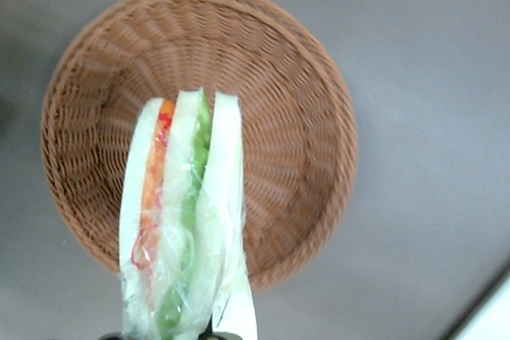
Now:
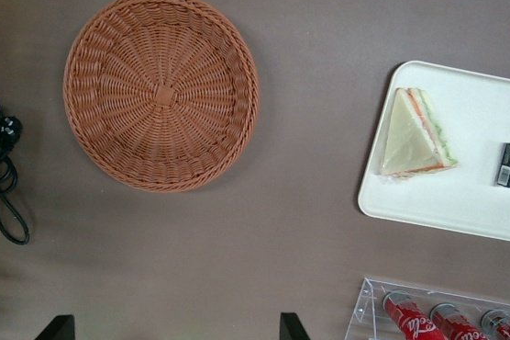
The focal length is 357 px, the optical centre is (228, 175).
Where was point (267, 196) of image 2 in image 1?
[292, 330]
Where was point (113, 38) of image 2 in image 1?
[150, 38]
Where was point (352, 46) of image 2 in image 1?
[502, 174]
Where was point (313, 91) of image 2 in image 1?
[416, 216]
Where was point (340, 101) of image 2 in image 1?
[450, 243]
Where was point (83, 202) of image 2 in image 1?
[33, 248]
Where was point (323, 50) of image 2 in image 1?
[456, 164]
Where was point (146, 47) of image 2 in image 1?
[196, 69]
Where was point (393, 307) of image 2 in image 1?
out of view
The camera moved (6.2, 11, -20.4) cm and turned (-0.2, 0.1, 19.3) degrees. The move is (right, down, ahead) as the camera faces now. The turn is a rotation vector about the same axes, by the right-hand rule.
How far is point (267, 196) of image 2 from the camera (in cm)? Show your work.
In image 1: (292, 330)
Lens distortion: small
Corrected for the turn = (292, 330) rotated by (0.2, -0.1, -19.3) degrees = (339, 299)
Parallax in y = 299 - 196 = 103 px
Pixels from centre = 299 - 175 = 124 px
Depth = (focal length * move down - pixels from centre * move ahead) / parallax = (357 * 11 - 124 * (-20.4)) / 103 = (3927 - (-2529.6)) / 103 = 6456.6 / 103 = 62.7 cm
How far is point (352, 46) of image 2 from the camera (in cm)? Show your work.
In image 1: (502, 174)
Lens distortion: small
Corrected for the turn = (502, 174) rotated by (0.2, -0.1, -19.3) degrees = (485, 82)
Parallax in x = 485 - 352 = 133 px
Pixels from centre = 485 - 228 = 257 px
Depth = (focal length * move right - pixels from centre * move ahead) / parallax = (357 * 6.2 - 257 * (-20.4)) / 133 = (2213.4 - (-5242.8)) / 133 = 7456.2 / 133 = 56.1 cm
